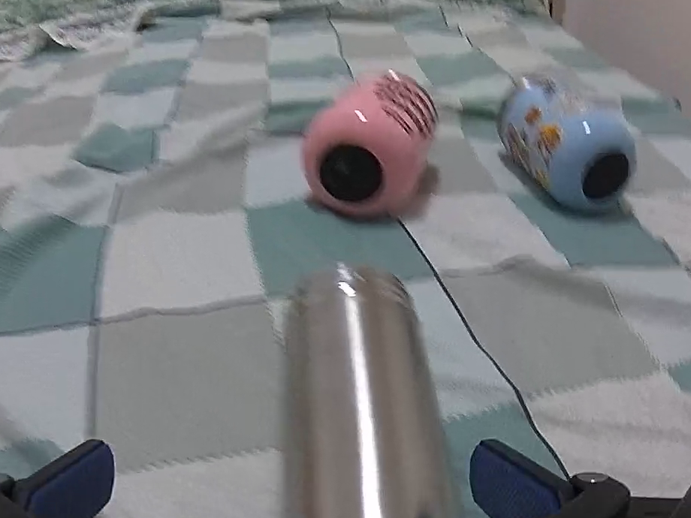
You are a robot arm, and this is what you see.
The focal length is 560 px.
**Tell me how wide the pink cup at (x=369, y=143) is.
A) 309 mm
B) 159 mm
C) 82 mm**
C)

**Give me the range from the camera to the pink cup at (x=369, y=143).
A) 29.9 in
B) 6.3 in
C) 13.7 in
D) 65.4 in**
C)

